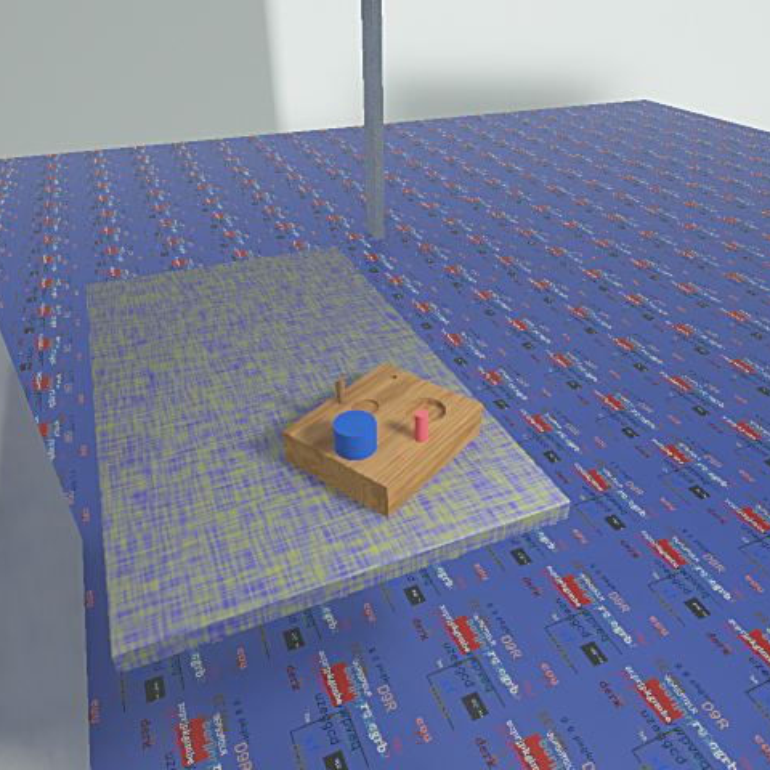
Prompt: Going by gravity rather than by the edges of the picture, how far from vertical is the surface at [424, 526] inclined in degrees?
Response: 90

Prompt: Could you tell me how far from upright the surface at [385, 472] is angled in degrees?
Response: 90

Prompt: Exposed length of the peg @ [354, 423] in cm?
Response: 3.5

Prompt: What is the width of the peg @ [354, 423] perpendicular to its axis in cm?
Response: 5.1

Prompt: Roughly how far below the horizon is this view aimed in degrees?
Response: 34

